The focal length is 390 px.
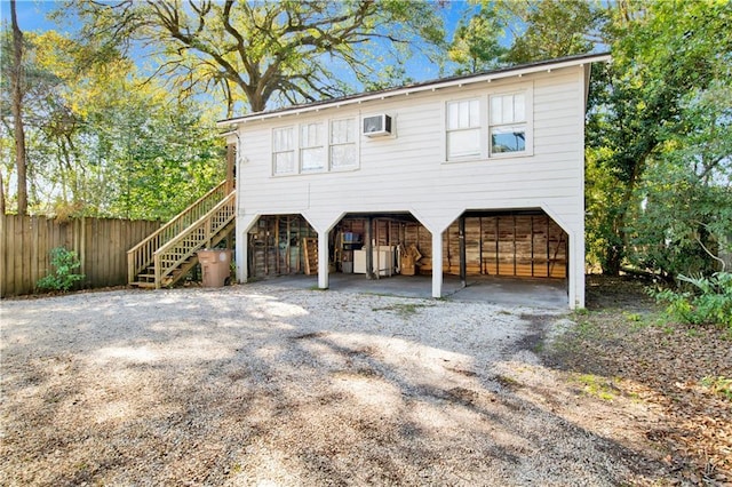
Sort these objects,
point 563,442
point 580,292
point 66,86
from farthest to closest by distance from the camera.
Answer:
1. point 66,86
2. point 580,292
3. point 563,442

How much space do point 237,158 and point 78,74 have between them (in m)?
7.14

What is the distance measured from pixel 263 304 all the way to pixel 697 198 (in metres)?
9.27

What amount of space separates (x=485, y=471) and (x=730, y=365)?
3619 mm

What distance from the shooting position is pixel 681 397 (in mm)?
3514

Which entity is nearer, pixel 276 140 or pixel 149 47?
pixel 276 140

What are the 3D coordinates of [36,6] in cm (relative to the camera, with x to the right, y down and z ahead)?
(-1014, -730, 1192)

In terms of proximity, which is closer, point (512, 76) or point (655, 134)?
point (512, 76)

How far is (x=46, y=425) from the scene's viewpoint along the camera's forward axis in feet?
9.51

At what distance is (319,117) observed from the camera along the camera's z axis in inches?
411

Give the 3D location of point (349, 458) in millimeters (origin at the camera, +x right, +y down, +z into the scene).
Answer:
(-107, 1392, 2504)

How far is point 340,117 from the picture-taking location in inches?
401

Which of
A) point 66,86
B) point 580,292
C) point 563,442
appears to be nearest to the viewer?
point 563,442

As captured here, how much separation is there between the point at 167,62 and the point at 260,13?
456 centimetres

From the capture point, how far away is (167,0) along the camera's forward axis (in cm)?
1525

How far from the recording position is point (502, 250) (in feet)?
48.5

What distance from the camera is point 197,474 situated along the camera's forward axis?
2.31 metres

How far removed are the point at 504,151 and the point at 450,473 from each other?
7.27 m

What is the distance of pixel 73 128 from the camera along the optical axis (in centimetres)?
1470

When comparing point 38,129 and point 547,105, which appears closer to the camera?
point 547,105

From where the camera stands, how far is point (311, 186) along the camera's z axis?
34.5 ft

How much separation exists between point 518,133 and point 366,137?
3.57m

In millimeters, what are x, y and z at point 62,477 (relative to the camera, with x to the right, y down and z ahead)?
(-1786, 1376, 2281)
